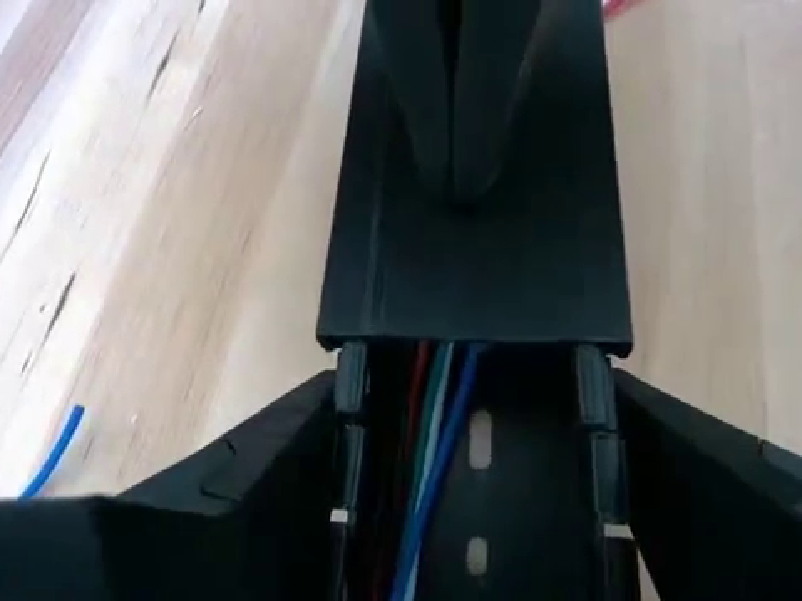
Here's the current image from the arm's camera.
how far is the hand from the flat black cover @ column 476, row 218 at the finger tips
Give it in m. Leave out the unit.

0.037

